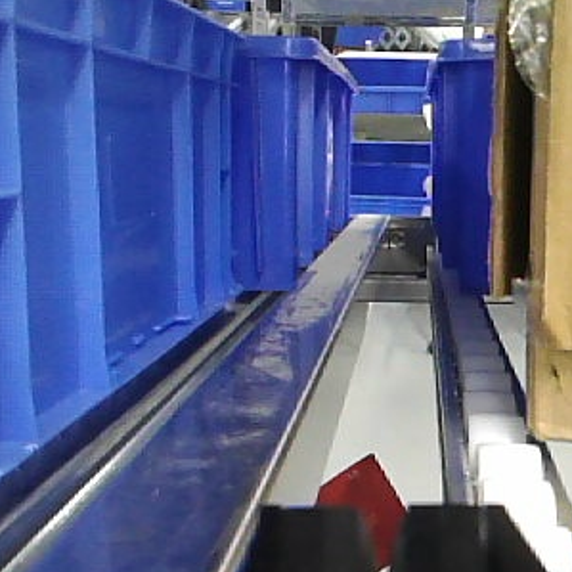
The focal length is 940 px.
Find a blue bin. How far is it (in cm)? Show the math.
Location: (463, 71)
Opposite edges: (461, 43), (461, 286)
Size in pixels = 286 − 43 = 243 px
True size ≈ 16.2 cm
Distance = focal length × true size ÷ size in pixels = 940 × 16.2 ÷ 243 = 62.7 cm
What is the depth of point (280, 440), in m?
0.357
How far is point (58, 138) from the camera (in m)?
0.317
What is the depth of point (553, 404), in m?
0.328
